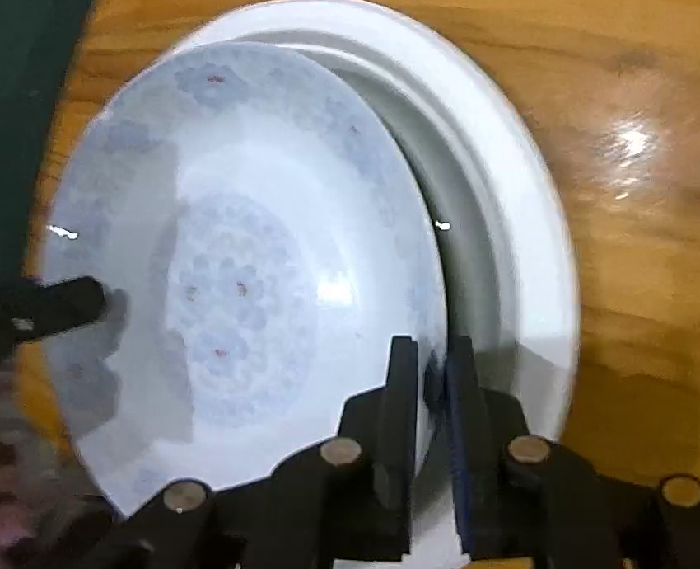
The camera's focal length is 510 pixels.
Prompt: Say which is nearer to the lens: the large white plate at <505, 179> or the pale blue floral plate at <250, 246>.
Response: large white plate

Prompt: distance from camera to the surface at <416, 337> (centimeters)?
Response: 13.5

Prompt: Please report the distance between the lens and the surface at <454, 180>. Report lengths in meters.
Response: 0.138

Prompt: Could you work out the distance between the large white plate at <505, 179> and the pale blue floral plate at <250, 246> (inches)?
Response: 3.6

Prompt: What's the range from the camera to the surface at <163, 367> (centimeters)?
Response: 19.8

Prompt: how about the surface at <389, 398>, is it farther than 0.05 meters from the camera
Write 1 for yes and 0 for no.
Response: 1

